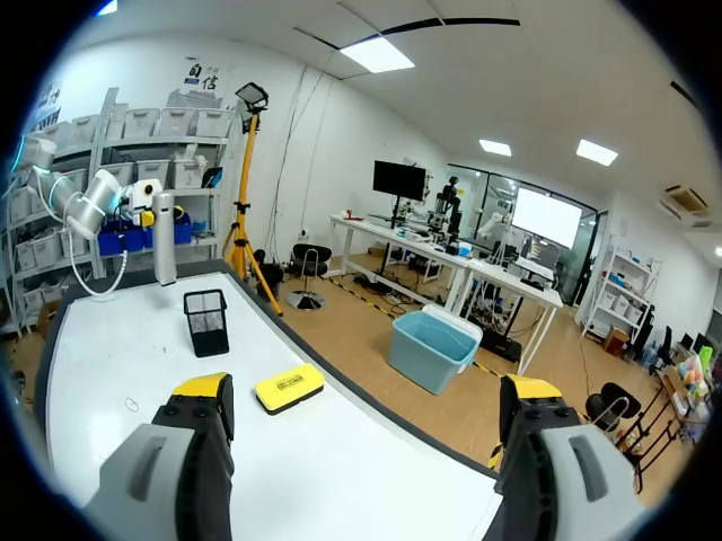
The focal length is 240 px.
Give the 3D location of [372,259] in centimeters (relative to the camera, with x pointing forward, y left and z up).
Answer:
(391.3, -9.9, 26.5)

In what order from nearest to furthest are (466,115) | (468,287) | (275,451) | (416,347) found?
1. (275,451)
2. (416,347)
3. (468,287)
4. (466,115)

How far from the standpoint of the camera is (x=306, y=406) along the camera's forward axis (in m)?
0.32

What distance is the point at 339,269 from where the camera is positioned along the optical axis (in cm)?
299.9

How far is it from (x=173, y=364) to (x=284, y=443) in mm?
247

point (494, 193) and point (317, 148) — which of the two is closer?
point (317, 148)

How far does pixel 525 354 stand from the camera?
1771 millimetres

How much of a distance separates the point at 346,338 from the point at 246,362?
1.49m

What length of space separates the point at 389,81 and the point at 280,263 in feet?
9.40

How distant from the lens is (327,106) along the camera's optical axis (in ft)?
8.24

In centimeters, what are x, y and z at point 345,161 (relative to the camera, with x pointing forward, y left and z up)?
(310.2, 30.0, 162.4)

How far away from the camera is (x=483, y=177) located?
497.5cm

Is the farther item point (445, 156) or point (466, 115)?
point (445, 156)

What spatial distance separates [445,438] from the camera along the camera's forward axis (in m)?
1.03

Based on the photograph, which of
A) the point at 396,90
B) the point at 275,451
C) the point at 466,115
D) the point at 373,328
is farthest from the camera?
the point at 466,115

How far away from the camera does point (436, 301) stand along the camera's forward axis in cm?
274.2

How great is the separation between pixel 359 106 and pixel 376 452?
3774 mm

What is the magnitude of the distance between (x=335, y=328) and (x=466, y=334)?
1.03 meters

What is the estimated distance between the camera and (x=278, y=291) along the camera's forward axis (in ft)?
6.71

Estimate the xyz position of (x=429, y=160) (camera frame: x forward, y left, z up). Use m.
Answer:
(4.689, -1.377, 2.547)

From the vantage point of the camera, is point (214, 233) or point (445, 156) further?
point (445, 156)

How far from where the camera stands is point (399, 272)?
360.5 cm

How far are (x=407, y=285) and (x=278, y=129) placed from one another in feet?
8.39
